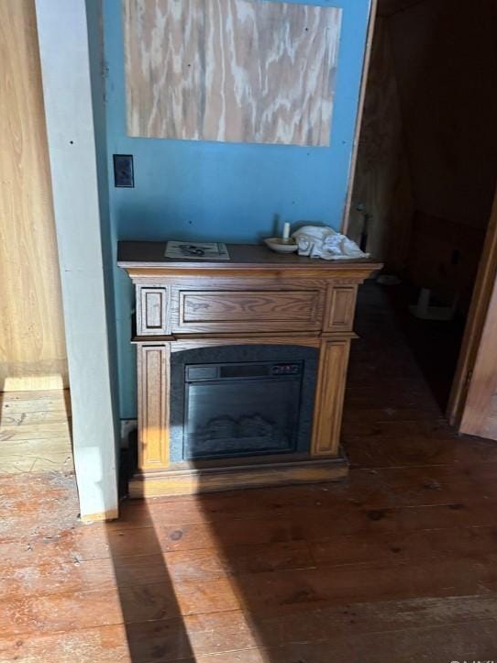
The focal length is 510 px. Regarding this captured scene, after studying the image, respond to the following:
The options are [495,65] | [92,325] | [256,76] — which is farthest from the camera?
[495,65]

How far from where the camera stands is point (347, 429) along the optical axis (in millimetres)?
2541

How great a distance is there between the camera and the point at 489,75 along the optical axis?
3.31 m

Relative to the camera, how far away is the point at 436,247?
4.79 meters

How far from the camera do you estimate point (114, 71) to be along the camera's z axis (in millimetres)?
1795

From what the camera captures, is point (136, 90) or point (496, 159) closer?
point (136, 90)

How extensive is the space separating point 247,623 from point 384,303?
3.55m

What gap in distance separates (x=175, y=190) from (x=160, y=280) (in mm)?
444

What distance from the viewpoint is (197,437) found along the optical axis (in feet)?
6.53

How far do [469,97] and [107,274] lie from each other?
10.3 ft

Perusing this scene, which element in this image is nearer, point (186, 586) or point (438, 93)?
point (186, 586)

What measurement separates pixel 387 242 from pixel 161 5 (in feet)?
13.6

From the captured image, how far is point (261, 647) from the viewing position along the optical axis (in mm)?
1412

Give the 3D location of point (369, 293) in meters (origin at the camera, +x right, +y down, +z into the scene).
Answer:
(1.17, -0.36, 4.93)

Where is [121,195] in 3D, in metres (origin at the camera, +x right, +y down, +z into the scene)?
(-0.48, -0.51, 1.93)

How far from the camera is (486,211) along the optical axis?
3.99 meters

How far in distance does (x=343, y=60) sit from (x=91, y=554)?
1992 millimetres

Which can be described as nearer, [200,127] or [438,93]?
[200,127]

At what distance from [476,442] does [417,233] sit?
3.11 metres

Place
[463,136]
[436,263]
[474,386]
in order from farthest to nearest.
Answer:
[436,263], [463,136], [474,386]

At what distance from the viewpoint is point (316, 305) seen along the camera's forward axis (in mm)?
1890

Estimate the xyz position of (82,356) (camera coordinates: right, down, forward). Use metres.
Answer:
(-0.53, 0.08, 1.62)

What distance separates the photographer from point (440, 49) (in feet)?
12.4
